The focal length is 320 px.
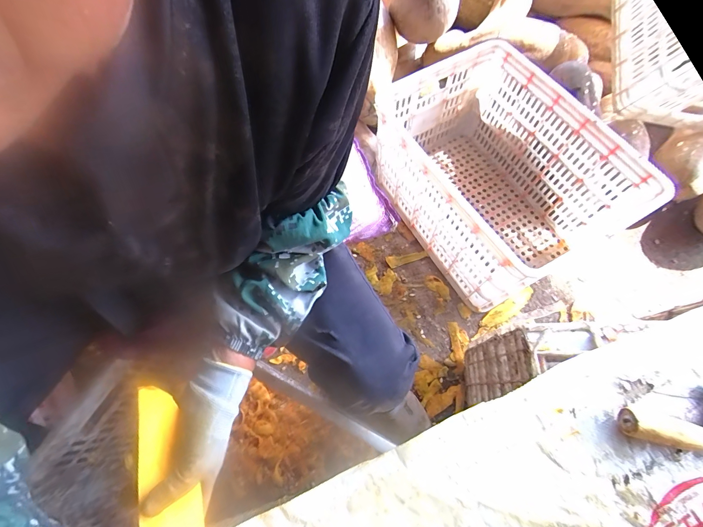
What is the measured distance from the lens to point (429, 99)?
0.760 metres

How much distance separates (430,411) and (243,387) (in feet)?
1.619

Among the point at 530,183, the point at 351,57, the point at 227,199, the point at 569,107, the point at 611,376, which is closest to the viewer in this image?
the point at 351,57

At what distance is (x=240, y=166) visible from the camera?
0.199 meters

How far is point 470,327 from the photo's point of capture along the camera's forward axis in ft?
2.512

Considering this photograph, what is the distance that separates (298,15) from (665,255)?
124.8 centimetres

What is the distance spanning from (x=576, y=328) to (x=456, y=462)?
0.249m

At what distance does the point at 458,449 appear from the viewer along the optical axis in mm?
373

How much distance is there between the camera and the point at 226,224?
0.802ft

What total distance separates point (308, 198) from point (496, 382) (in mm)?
466

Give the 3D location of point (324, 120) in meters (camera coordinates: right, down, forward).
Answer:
(-0.016, -0.083, 0.186)

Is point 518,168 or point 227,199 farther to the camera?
point 518,168

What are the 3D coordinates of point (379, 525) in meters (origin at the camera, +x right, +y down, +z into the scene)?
(0.031, 0.286, 0.350)

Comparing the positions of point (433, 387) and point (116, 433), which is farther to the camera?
point (433, 387)

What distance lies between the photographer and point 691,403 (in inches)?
14.86

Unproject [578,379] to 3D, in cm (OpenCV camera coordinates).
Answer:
(28.6, 14.6, 40.3)

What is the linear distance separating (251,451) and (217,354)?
0.332 meters

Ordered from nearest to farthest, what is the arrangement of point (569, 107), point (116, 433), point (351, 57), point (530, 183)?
point (351, 57) → point (116, 433) → point (569, 107) → point (530, 183)

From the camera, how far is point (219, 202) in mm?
222

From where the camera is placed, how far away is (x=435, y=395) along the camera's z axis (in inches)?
27.87

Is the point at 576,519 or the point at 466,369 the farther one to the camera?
the point at 466,369

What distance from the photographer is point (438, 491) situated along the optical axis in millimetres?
359

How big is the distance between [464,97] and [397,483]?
85.2 cm
